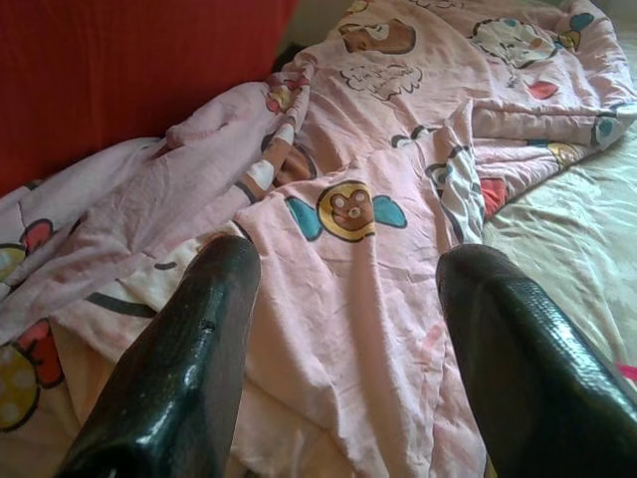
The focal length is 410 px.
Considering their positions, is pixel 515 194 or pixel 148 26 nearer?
pixel 148 26

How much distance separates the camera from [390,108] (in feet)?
2.224

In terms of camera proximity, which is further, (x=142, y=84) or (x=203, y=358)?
(x=142, y=84)

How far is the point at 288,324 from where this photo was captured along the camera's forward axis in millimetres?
328

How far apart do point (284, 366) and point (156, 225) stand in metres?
0.196

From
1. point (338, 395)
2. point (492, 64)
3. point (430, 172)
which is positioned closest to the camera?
point (338, 395)

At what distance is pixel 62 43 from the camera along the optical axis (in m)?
0.321

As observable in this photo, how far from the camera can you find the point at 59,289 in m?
0.348

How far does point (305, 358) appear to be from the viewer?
322mm

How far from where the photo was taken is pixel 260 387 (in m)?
0.317

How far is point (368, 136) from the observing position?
0.602 m

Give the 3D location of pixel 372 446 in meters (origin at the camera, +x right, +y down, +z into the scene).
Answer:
(0.044, 0.165, 0.317)

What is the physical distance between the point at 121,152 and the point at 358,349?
354mm

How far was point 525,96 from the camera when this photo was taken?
76.1cm

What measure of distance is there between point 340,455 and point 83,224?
319 mm

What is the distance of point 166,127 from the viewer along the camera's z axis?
54.0cm

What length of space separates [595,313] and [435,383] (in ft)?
0.792

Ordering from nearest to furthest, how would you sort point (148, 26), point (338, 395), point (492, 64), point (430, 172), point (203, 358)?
point (203, 358), point (338, 395), point (148, 26), point (430, 172), point (492, 64)

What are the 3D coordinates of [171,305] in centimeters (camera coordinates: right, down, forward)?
(-2.5, 1.1, 6.9)

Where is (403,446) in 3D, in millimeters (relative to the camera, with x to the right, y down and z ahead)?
(69, 164, 315)

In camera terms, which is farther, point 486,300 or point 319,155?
point 319,155

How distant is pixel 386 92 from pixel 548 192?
1.044ft

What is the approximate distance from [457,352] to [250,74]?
24.99 inches
